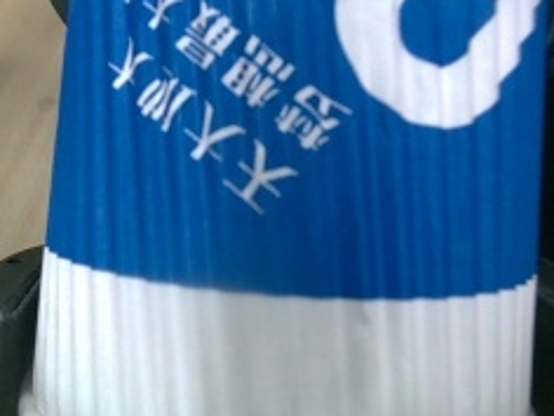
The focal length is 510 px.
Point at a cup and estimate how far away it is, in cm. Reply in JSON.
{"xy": [282, 247], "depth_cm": 5.2}
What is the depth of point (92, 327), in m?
0.060
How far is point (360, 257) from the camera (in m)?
0.052
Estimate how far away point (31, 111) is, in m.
0.180
